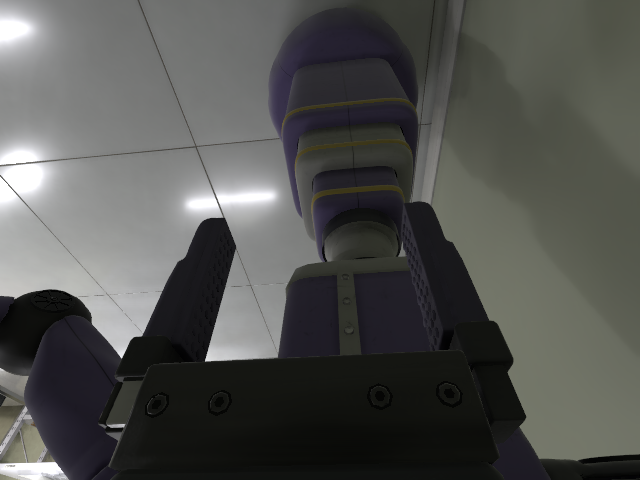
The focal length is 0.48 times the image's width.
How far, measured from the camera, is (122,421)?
0.234 ft

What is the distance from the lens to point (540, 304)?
585 millimetres

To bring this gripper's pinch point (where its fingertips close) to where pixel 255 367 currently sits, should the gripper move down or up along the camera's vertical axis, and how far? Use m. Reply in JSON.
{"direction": "down", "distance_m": 0.033}

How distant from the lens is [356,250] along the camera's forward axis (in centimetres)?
43.2

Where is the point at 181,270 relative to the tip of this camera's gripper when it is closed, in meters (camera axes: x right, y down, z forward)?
(-0.044, 0.016, -0.024)

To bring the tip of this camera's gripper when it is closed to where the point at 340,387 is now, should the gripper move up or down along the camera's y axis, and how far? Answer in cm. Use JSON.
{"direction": "down", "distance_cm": 3.5}

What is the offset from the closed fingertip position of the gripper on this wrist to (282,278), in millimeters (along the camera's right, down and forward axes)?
(-193, 206, 1547)

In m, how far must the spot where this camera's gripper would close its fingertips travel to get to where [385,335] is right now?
0.194

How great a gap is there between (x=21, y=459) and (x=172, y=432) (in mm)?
3818

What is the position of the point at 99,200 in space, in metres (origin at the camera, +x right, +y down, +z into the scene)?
(-0.914, -0.164, 1.335)

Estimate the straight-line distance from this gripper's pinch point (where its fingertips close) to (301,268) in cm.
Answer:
25.8

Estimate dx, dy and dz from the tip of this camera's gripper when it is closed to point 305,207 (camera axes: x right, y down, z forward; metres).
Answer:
(-0.024, -0.054, 0.459)

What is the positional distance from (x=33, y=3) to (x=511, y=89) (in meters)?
1.237

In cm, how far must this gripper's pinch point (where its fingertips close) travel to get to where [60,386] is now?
28.0

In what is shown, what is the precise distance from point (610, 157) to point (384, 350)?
398 millimetres

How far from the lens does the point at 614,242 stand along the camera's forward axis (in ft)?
1.364

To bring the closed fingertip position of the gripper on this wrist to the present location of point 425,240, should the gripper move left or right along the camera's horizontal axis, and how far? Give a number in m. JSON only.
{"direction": "right", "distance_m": 0.037}

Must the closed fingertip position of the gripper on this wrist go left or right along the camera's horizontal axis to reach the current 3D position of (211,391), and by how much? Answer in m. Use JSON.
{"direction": "left", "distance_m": 0.020}

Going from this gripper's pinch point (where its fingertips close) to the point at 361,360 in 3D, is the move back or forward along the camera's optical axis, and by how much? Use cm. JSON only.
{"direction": "back", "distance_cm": 6.3}

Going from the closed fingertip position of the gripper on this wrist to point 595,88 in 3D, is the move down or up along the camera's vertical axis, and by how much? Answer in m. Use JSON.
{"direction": "up", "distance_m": 0.195}
